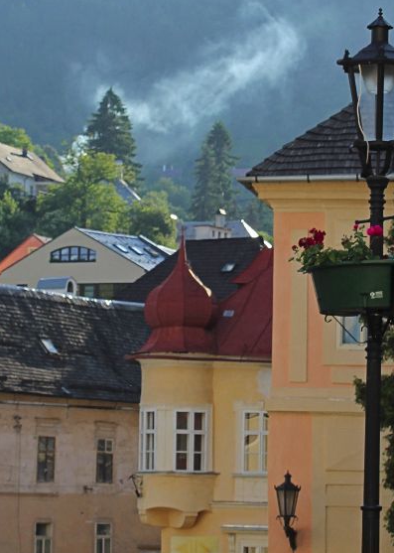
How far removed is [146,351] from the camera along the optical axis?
4210 cm

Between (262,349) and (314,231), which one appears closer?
(314,231)

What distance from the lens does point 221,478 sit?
41.5 meters

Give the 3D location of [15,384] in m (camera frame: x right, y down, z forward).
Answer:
(-5.70, 3.39, 57.59)

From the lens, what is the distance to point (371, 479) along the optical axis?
11744mm

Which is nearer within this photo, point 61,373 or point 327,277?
point 327,277

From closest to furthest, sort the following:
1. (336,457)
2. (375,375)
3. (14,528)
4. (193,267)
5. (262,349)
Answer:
1. (375,375)
2. (336,457)
3. (262,349)
4. (14,528)
5. (193,267)

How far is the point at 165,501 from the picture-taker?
41.6 m

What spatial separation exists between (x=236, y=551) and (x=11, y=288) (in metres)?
24.5

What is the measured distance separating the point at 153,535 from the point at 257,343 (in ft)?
72.5

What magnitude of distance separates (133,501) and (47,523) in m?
4.35

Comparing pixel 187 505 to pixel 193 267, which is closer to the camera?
pixel 187 505

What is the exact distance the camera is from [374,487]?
11742 mm

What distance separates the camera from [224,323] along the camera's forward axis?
42139mm

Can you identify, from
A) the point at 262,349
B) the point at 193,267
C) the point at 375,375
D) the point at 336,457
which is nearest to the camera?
the point at 375,375

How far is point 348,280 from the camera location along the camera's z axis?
11955 millimetres

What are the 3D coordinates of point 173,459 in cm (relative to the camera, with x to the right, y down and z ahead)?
(-54, 411, 4123)

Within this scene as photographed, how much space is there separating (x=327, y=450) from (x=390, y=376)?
555cm

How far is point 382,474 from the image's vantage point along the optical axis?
27333 millimetres

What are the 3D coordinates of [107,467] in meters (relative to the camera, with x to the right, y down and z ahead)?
(-2.96, 6.31, 60.71)

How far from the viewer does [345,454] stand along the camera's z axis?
97.1 feet

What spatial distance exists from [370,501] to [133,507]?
50.3m

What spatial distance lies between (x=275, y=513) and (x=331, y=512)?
924 mm
